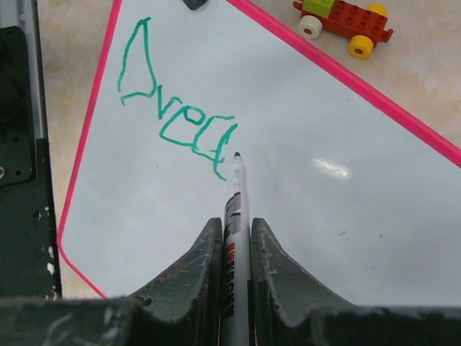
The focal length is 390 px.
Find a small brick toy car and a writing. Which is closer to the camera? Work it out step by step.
Small brick toy car: at (332, 16), depth ~ 44.0 cm
Writing: at (191, 129), depth ~ 23.7 cm
Compare the depths: 23.7 < 44.0
Answer: writing
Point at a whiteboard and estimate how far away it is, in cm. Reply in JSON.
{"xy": [402, 224], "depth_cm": 19.5}
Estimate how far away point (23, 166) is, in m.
0.41
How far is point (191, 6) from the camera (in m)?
0.20
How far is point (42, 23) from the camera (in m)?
0.47
